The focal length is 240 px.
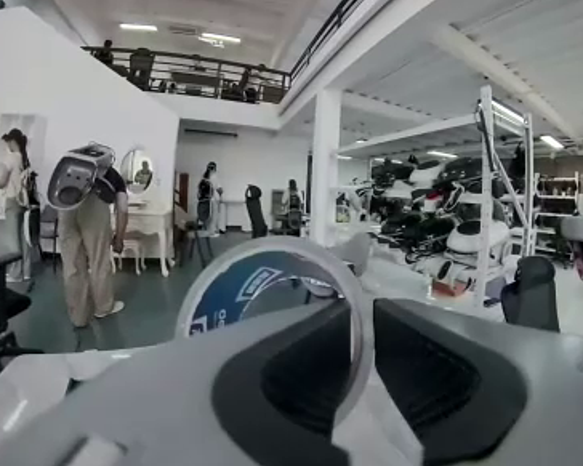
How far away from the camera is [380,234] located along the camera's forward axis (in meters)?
1.907

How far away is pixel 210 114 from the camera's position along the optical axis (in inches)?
181.51

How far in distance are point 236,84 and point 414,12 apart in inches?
193.23

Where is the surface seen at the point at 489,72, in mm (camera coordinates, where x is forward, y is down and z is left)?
(1536, -1586, -1927)

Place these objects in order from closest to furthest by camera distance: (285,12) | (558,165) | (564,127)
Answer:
(564,127)
(558,165)
(285,12)

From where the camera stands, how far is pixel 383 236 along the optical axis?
72.20 inches

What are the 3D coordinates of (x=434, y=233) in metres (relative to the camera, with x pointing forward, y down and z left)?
(1.500, 0.031, -0.985)

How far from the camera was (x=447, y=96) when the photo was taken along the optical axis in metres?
2.720

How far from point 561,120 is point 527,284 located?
4.068m

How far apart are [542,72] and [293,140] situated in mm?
5316

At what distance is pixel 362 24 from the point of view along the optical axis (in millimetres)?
1643

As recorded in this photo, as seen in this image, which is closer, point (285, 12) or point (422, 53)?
point (422, 53)

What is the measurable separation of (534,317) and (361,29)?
266.1 cm

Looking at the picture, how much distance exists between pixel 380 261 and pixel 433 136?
168.3 cm

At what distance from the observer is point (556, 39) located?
85.3cm

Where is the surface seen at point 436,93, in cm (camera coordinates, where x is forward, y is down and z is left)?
(271.1, -203.0, -205.6)

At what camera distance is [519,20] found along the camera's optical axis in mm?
894

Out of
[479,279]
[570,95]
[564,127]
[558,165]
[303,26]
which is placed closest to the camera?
[479,279]

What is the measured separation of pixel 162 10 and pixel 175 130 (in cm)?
601.8

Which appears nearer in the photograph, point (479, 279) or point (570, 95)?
point (479, 279)

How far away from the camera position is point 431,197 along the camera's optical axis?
1216 mm

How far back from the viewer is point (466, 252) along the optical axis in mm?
1101

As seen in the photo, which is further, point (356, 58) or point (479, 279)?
point (356, 58)
